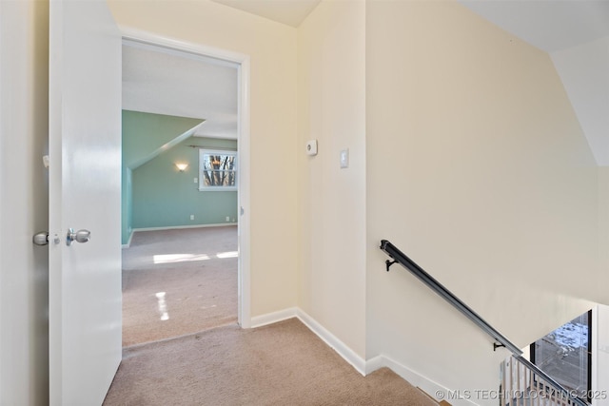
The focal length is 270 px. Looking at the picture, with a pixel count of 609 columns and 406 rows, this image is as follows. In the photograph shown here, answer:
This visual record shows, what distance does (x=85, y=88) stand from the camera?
43.8 inches

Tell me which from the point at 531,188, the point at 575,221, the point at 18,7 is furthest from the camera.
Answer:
the point at 575,221

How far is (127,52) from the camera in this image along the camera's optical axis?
2834mm

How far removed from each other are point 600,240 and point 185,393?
4889mm

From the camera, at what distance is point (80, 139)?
1.07m

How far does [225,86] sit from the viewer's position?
378cm

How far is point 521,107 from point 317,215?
219 centimetres

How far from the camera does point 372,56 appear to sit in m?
1.53

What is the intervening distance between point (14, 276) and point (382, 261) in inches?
61.3

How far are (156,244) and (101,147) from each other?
4552 mm

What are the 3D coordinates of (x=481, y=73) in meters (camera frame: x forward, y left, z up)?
(2.15, -1.42, 1.04)

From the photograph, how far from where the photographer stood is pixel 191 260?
414cm

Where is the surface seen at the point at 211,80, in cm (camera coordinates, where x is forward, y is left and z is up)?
(357, 124, 163)

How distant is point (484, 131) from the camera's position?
2.17 m

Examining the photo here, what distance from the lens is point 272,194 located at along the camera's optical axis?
213cm

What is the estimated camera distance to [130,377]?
58.1 inches

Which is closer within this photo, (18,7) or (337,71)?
(18,7)

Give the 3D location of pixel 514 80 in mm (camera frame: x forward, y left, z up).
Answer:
(2404, -1879, 1100)

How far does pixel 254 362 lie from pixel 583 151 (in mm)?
4217

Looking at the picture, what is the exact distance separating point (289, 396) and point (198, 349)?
28.7 inches

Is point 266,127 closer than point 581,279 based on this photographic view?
Yes

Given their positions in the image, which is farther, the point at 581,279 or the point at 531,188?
the point at 581,279

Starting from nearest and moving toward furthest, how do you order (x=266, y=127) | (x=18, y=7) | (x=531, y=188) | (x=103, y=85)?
(x=18, y=7), (x=103, y=85), (x=266, y=127), (x=531, y=188)
